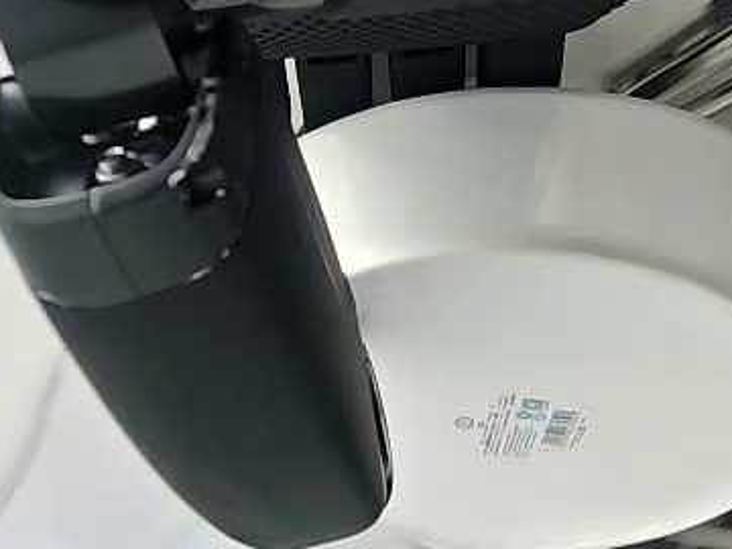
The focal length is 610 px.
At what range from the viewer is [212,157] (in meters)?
0.05

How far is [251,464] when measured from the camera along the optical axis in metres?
0.07

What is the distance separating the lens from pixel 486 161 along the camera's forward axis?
4.42 inches

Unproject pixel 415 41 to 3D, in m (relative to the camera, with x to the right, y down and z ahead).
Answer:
(0.008, -0.038, 0.096)

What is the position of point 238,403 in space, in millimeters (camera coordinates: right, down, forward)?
(-13, 13, 62)

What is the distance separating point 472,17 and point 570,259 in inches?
1.87

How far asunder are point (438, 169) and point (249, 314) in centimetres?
6.7

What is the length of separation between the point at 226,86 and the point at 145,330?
2.3 cm

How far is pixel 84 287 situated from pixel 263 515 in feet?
0.12

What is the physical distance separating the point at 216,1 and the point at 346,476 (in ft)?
0.18

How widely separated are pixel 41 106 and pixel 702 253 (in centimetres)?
11.2

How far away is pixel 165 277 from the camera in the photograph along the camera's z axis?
0.170 feet

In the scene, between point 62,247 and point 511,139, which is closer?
point 62,247

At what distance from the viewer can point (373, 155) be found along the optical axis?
4.66 inches

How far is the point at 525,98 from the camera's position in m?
0.11

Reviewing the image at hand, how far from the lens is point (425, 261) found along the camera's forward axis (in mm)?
115

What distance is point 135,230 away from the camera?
49mm

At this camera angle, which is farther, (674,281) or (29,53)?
(674,281)

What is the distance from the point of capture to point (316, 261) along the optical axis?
6.2 cm

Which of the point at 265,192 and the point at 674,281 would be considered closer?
the point at 265,192

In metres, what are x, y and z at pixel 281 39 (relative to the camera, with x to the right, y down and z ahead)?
(-0.013, -0.037, 0.093)
